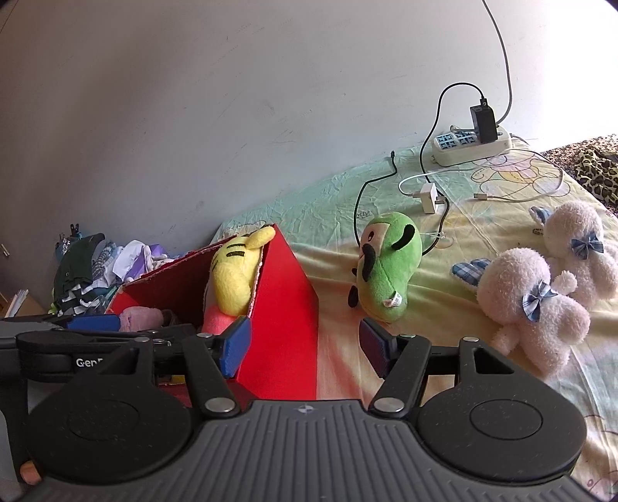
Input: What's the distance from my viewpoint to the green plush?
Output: 29.4 cm
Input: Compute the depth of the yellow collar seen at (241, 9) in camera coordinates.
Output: I'd need a view that shows the yellow collar, and this one doesn't.
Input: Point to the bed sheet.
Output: (347, 201)
